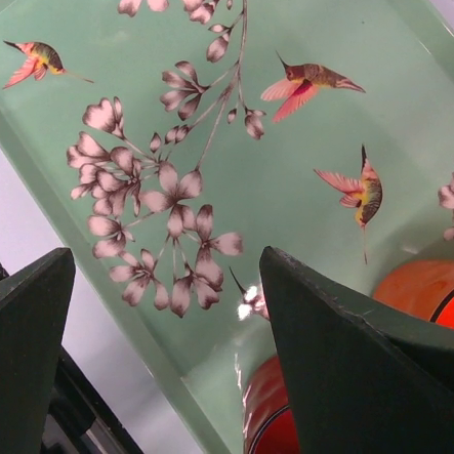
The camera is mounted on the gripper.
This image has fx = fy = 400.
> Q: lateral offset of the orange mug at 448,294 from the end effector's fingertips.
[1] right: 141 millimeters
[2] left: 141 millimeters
[1]
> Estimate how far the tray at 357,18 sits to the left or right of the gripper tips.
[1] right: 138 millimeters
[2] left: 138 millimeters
[1]
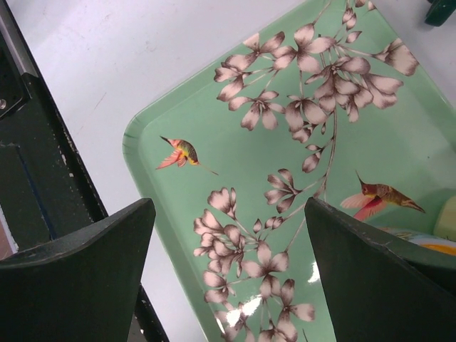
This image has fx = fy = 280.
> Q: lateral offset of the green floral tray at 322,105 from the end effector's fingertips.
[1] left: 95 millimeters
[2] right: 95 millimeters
[2]
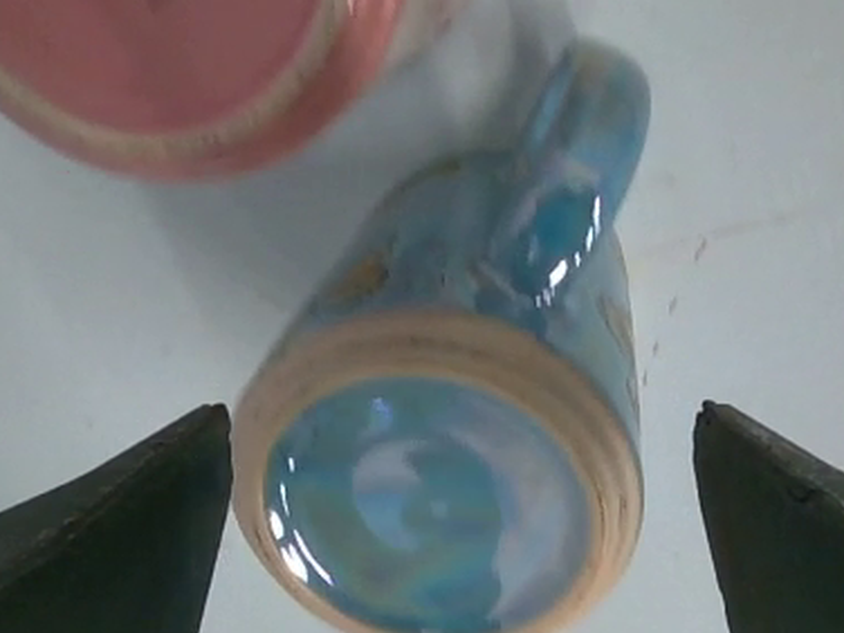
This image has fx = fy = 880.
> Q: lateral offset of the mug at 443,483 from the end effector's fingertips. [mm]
left: 4 millimeters
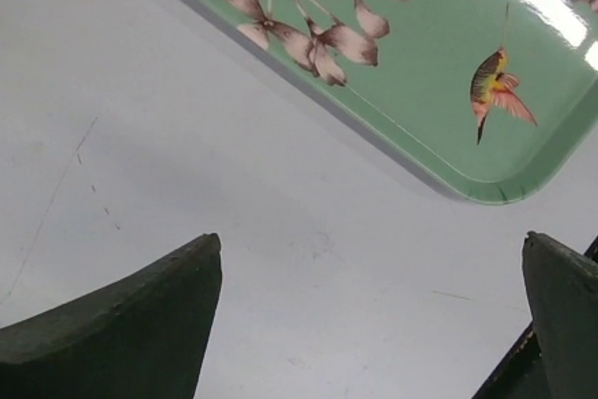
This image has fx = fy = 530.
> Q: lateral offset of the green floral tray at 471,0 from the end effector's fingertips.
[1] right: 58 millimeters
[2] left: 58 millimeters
[1]
